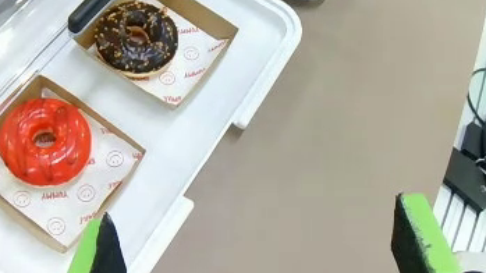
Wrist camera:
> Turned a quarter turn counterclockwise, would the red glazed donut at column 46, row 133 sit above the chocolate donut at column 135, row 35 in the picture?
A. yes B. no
B
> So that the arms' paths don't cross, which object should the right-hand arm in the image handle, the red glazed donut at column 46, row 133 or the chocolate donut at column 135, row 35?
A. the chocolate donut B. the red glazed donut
A
